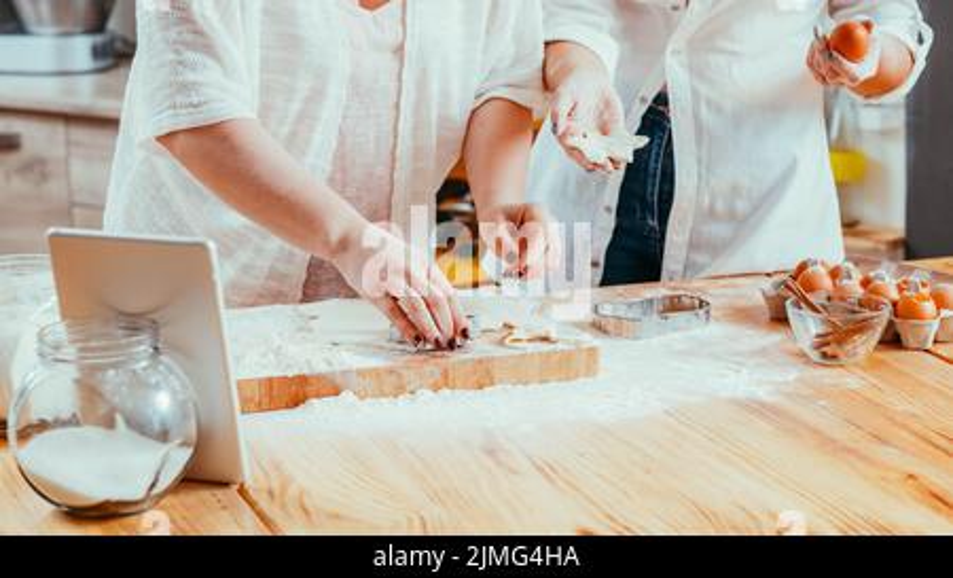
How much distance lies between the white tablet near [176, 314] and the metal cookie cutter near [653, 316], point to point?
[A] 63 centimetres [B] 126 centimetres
A
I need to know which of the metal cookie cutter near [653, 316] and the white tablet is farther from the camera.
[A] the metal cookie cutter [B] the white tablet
A
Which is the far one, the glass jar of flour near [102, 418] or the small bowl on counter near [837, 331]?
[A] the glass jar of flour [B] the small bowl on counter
B
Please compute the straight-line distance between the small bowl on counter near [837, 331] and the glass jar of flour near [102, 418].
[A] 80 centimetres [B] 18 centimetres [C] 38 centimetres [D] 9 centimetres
A
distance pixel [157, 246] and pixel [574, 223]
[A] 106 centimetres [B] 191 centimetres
A
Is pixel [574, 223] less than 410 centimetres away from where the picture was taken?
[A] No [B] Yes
B
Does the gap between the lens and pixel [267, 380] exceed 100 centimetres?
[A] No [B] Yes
B
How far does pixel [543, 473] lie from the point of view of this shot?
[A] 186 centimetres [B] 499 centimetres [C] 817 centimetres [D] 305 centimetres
A
